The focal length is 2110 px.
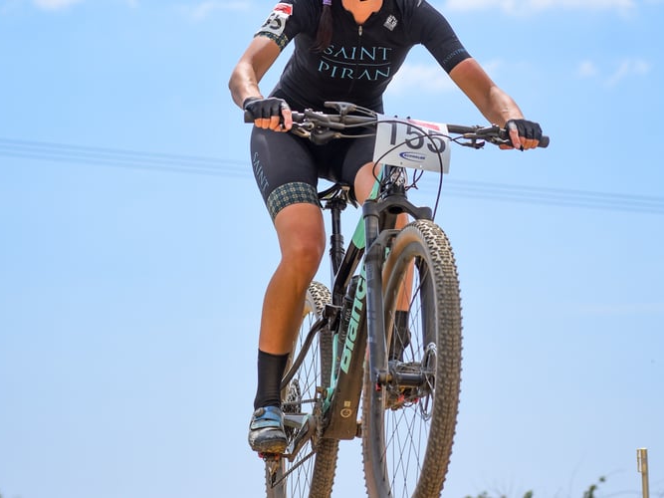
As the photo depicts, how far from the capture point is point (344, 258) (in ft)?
33.0

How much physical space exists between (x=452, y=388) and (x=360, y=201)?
2.58 m

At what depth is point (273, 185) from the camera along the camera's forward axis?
9.85 metres

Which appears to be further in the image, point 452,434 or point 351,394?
point 351,394

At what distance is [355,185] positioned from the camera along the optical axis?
9891 mm

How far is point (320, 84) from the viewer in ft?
34.5

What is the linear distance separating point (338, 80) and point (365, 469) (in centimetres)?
221

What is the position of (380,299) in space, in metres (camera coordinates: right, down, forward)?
(0.20, 0.21, 8.70)

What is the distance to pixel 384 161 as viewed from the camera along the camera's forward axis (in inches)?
337

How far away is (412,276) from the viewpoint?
8.68 metres

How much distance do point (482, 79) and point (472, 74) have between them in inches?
2.4

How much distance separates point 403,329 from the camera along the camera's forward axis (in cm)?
888

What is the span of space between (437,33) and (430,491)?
3.14 m

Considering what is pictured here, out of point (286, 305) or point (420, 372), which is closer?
point (420, 372)

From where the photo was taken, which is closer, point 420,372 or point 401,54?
point 420,372

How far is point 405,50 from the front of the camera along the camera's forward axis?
1048 cm

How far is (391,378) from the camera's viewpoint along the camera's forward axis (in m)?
8.32

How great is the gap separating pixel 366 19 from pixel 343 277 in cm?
124

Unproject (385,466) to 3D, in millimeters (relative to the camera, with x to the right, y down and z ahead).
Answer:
(226, 916, 8891)

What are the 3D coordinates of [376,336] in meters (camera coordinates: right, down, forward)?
(0.18, 0.35, 8.54)

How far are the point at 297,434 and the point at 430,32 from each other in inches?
81.9
